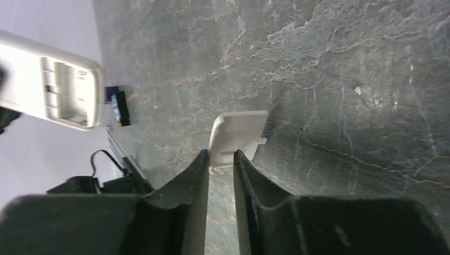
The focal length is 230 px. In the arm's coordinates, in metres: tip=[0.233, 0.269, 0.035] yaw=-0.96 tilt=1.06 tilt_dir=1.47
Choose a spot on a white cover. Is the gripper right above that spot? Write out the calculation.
White cover: at (239, 130)
Where the gripper would land: (221, 154)
Offset right in the image ≈ 0.013 m
Offset up in the image ≈ 0.018 m
Image right, in the arm's axes = (cos(yaw), sin(yaw)) = (cos(-0.96), sin(-0.96)) = (0.574, -0.819)
Image up, in the arm's axes = (-sin(yaw), cos(yaw)) = (0.819, 0.574)
Move = offset right × image right + offset up × image up = 0.013 × (0.574, -0.819) + 0.018 × (0.819, 0.574) = (0.022, 0.000) m
Target = tip + move = (0.233, 0.269) + (0.022, 0.000) = (0.255, 0.269) m
Length of the move = √(0.022² + 0.000²) = 0.022 m
Lined up (within 0.02 m)? 0.022 ≥ 0.02, so no
